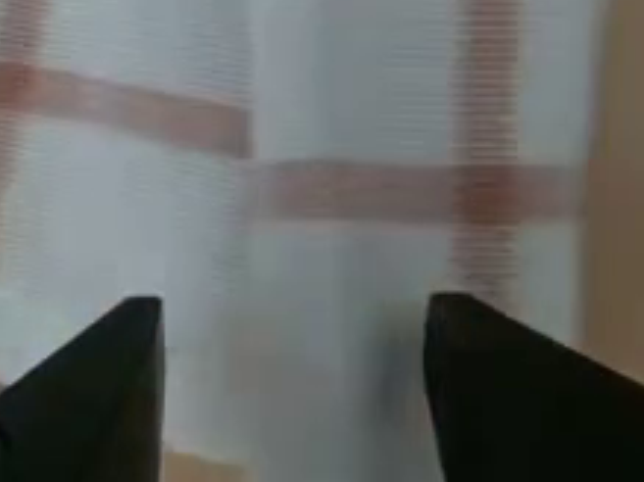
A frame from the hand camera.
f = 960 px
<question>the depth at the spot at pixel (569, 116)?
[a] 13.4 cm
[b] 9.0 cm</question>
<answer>a</answer>
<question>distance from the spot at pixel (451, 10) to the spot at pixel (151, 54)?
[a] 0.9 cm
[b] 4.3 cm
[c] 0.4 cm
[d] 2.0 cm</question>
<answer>b</answer>
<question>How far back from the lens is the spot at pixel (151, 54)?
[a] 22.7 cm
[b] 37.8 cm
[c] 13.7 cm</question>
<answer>c</answer>
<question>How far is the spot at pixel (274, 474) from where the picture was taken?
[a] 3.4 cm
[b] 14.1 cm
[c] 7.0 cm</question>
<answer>b</answer>
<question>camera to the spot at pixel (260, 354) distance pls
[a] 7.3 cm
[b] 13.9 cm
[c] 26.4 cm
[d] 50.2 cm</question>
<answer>b</answer>
